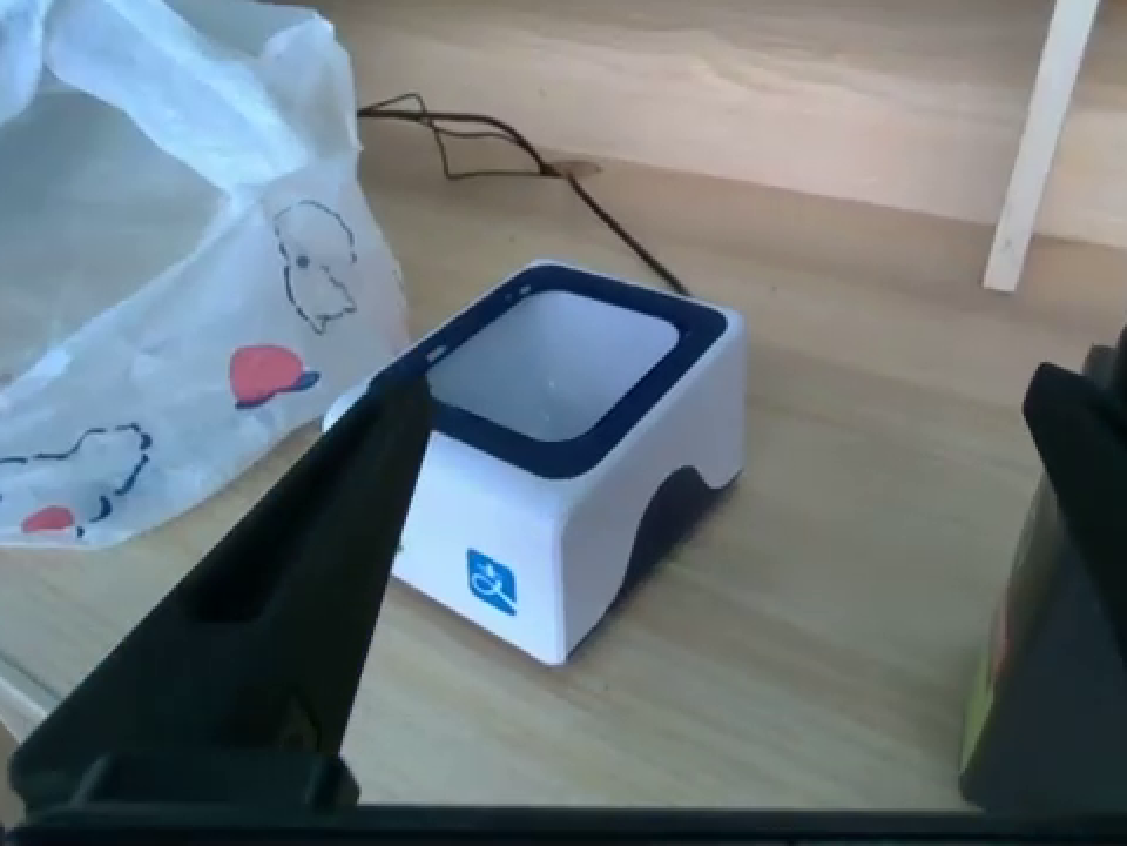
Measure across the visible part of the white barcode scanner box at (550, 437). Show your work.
Physical span ≈ 13.2 cm
Edges: (409, 584), (684, 298)
Span in pixels = √((684 - 409)² + (584 - 298)²) = 397 px
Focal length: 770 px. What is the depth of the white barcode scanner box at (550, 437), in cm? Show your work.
Depth = focal length · physical span / span in pixels = 770 · 13.2 / 397 = 25.6 cm
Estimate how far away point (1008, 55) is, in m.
0.41
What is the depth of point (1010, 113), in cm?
43.0
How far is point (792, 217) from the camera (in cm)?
49.2
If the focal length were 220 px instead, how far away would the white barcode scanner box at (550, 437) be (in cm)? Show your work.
Depth = focal length · physical span / span in pixels = 220 · 13.2 / 397 = 7.3 cm
